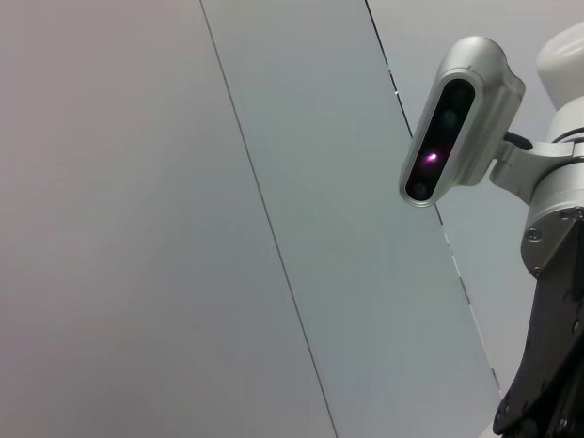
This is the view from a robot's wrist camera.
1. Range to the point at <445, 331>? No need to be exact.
0.89 meters.
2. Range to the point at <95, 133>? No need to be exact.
0.55 meters.
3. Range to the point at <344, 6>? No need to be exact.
0.90 meters.
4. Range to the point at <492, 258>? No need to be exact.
0.93 meters.
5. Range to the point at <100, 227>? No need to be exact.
0.53 meters.
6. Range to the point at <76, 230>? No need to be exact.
0.51 meters.
